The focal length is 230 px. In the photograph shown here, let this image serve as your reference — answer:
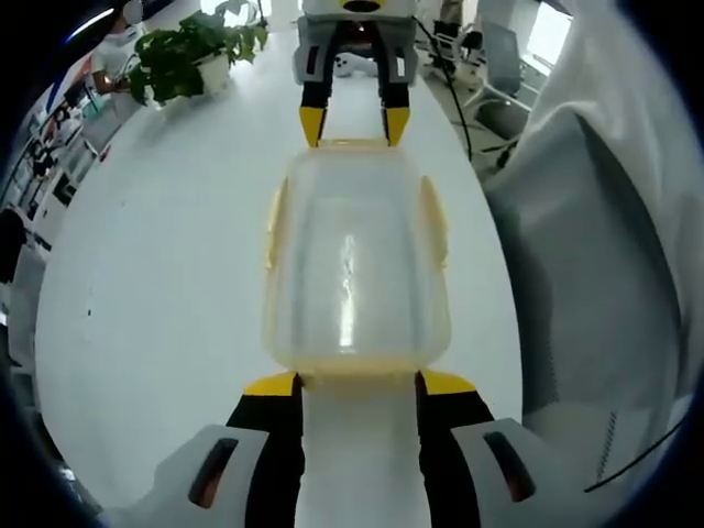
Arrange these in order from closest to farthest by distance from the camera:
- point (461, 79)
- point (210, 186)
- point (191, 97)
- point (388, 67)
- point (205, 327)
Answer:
point (388, 67) < point (205, 327) < point (210, 186) < point (191, 97) < point (461, 79)

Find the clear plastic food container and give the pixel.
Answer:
(354, 260)

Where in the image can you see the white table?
(154,264)

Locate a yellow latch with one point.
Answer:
(358, 364)

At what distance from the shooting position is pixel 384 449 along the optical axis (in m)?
0.149

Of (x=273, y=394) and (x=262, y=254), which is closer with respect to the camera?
(x=273, y=394)

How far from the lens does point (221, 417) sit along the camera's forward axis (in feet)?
0.495

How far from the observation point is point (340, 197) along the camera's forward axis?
238mm

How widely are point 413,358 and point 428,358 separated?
1.4 centimetres

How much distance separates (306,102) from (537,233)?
0.894ft

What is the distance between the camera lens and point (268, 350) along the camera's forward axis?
7.10 inches

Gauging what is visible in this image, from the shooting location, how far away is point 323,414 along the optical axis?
0.529 feet

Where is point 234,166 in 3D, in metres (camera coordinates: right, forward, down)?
(-0.171, 0.271, -0.137)

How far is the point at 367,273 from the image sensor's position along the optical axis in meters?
0.204

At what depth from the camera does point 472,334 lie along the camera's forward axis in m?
0.191

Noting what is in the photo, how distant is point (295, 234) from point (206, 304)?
0.378ft

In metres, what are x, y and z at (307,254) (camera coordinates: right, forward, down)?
(-0.046, 0.210, -0.009)

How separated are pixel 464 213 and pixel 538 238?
3.73 inches

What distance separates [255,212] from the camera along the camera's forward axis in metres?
0.238

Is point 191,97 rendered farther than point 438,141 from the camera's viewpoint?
Yes
